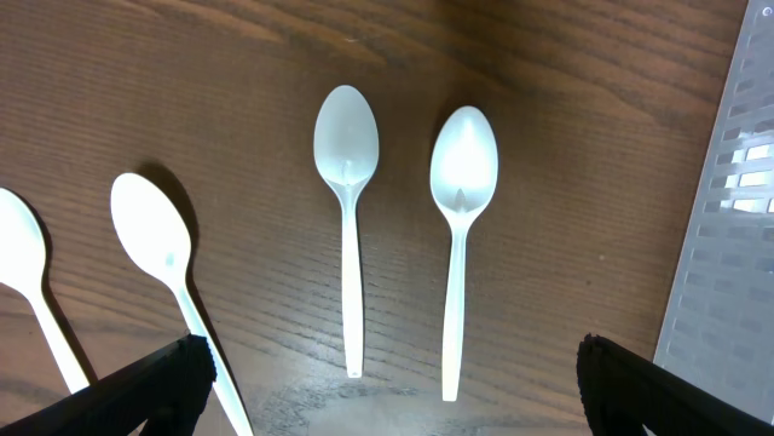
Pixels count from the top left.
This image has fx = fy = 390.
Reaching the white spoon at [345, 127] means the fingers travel 2.5 centimeters left, 2.0 centimeters up and 15.2 centimeters forward.
